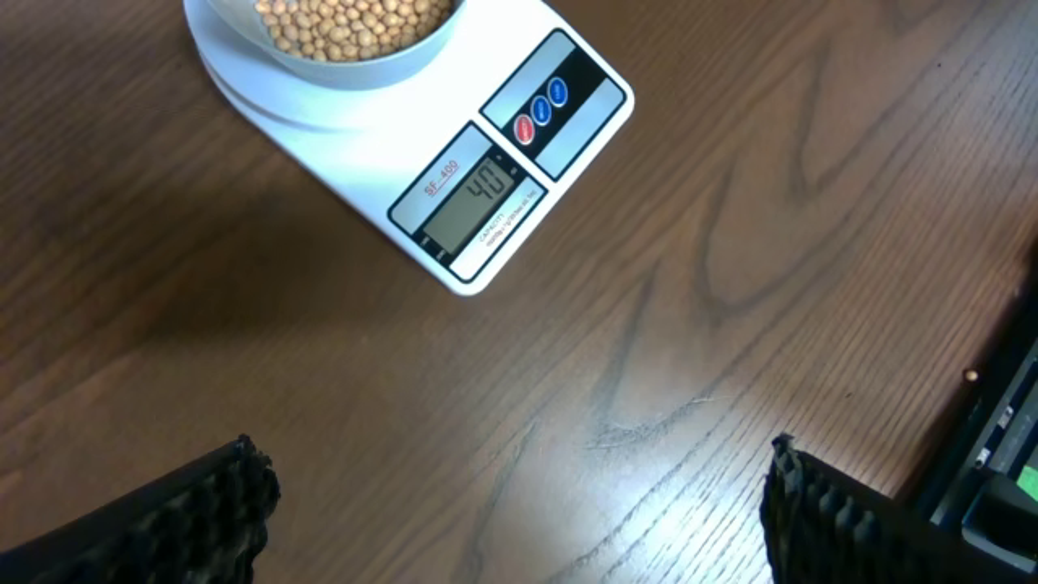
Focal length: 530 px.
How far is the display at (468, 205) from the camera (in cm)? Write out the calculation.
Physical size ≈ 5.1 cm
Endpoints: (436, 243), (500, 169)
Size in pixels = √((500 - 436)² + (243 - 169)²) = 98 px
Depth = focal length × physical size / size in pixels = 530 × 5.1 / 98 = 27.6 cm
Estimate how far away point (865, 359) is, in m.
0.32
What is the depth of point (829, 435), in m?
0.31
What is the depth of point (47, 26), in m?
0.27
